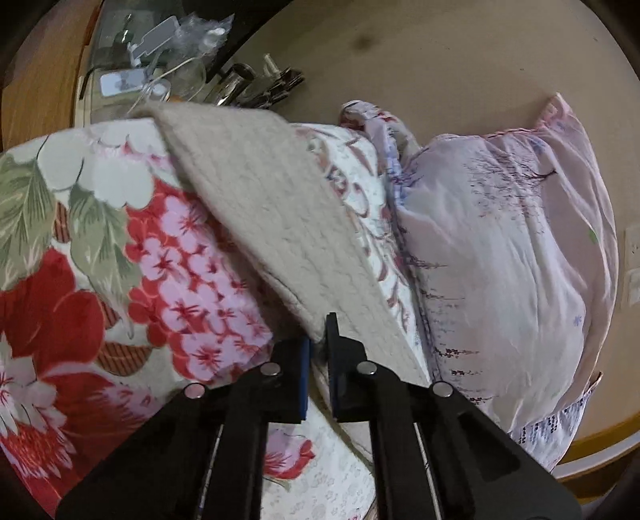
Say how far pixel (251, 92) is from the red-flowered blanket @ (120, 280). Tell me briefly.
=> Approximately 47.3 centimeters.
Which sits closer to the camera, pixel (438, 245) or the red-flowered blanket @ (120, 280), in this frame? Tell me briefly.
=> Looks like the red-flowered blanket @ (120, 280).
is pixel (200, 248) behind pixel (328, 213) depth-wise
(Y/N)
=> N
